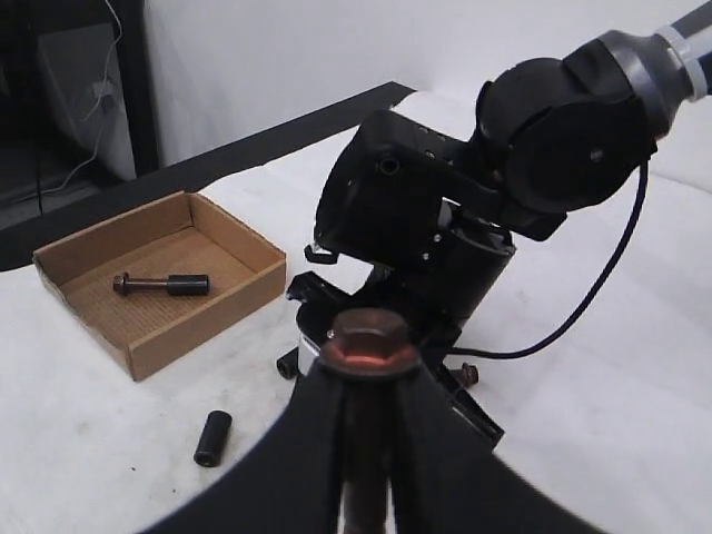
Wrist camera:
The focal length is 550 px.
1. At what distance from the camera does the cardboard box @ 213,306 appear? (in inches)
17.3 in
2. Estimate depth: the upright bolt @ 364,344. (in inches)
4.0 in
3. Which object lies further away from the lens, pixel 636,99 or pixel 344,260?
pixel 344,260
4. Please identify which of pixel 611,244 and pixel 561,128 is nearest the camera.
pixel 561,128
5. Which lies at a shorter distance from the camera: pixel 288,206 or pixel 480,373?
pixel 480,373
6. distance from the upright bolt @ 364,344 to pixel 561,128? (in inches)
7.8 in
